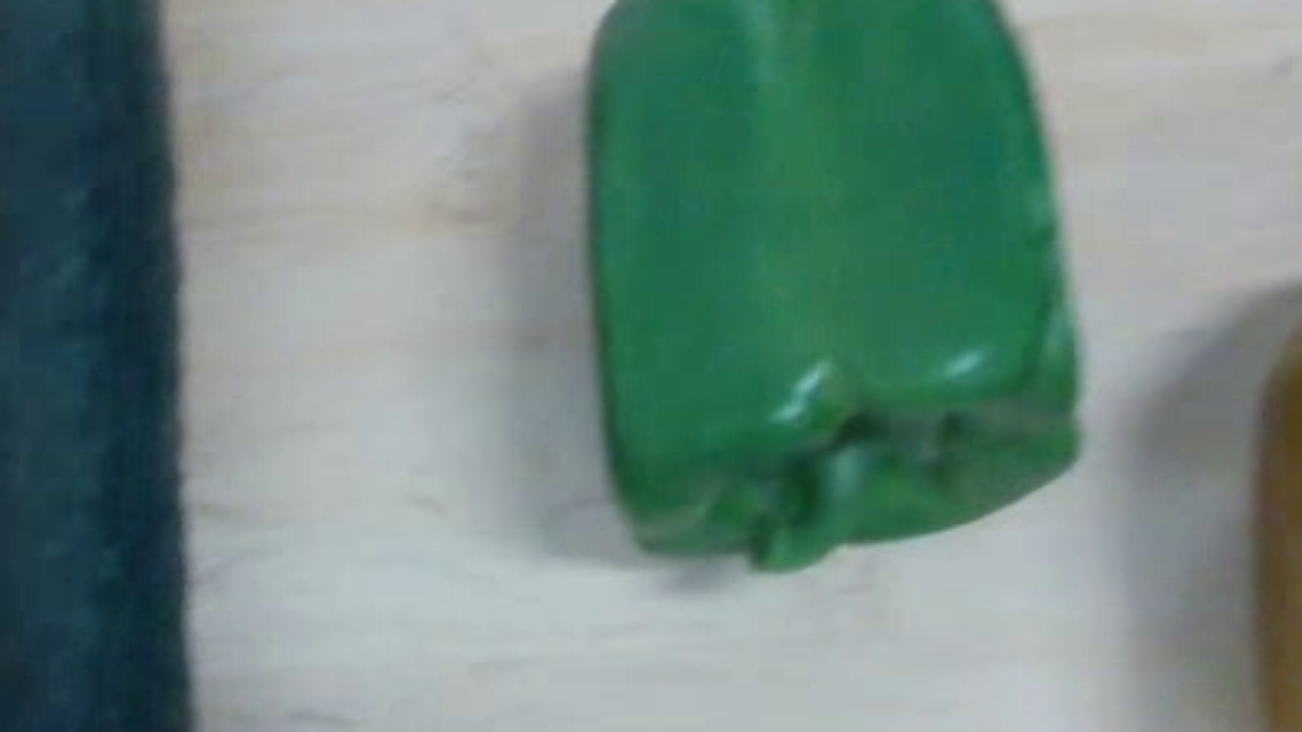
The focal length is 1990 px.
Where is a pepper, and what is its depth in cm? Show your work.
Pixel: (832, 311)
Edges: (593, 267), (1054, 203)
Apparent size = sqrt((1054 - 593)**2 + (267 - 203)**2) = 465 px
Real size ~ 5.8 cm
Distance from the camera = focal length * real size / apparent size = 1990 * 5.8 / 465 = 24.8 cm
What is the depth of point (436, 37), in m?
0.330
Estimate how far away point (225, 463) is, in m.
0.321
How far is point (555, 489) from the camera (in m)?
0.312
